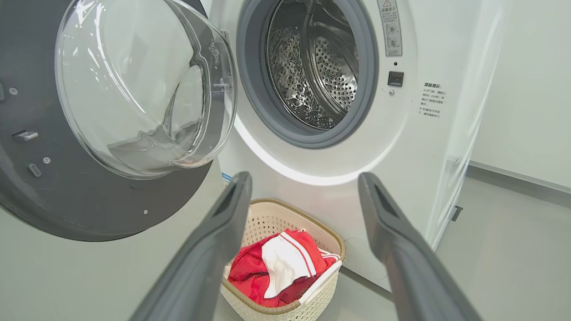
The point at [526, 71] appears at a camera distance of 71.3 centimetres.
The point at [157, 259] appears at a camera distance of 69.6 centimetres.
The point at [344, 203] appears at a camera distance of 52.6 centimetres.
